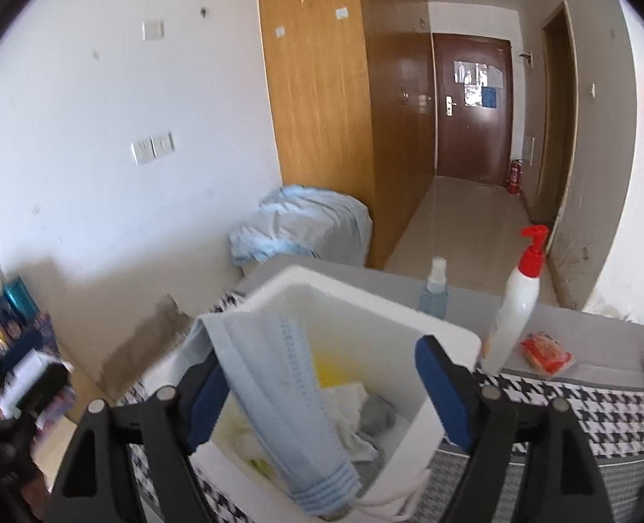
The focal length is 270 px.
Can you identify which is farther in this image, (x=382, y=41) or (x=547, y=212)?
(x=547, y=212)

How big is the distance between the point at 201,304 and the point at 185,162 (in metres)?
0.678

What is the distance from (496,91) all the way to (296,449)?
380.6 cm

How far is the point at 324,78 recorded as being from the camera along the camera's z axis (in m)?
1.112

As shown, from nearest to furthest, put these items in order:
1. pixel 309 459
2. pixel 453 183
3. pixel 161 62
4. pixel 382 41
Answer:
pixel 309 459, pixel 161 62, pixel 382 41, pixel 453 183

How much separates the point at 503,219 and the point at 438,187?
99.3 cm

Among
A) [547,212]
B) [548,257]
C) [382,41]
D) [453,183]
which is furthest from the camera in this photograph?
[453,183]

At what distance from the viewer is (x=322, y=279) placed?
0.785 ft

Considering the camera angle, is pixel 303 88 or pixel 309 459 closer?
pixel 309 459

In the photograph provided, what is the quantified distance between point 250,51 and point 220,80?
0.931 feet

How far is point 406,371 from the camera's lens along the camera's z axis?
20.3cm

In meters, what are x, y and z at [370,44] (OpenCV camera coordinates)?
(0.221, -1.029, 0.963)

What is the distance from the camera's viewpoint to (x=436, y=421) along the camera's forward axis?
0.389 feet

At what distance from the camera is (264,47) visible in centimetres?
112.5

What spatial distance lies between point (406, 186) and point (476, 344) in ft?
6.594

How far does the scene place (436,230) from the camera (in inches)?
83.55

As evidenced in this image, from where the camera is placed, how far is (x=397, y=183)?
1718 millimetres

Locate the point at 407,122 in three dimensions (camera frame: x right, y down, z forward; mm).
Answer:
(624, -1025, 1734)

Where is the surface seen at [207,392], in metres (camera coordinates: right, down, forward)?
(-0.039, 0.044, 0.078)

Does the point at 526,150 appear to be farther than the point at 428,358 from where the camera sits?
Yes

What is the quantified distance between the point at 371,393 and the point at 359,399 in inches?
1.26

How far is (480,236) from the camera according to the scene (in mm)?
1979

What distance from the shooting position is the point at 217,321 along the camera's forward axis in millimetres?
99
